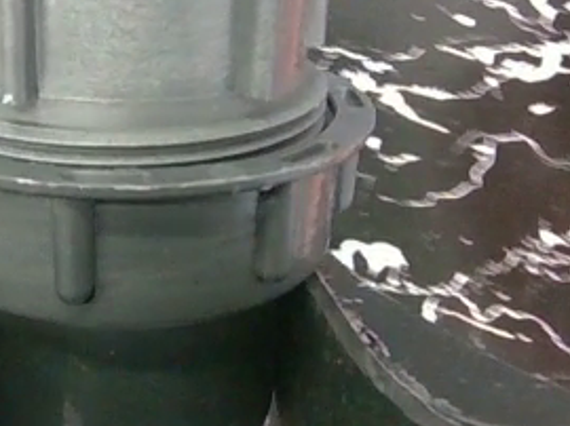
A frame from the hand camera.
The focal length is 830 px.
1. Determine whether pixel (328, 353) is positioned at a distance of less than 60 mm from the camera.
No
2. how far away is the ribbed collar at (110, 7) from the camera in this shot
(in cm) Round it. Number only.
8
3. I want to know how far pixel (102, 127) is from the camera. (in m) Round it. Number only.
0.09
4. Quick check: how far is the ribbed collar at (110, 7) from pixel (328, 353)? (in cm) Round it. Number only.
5
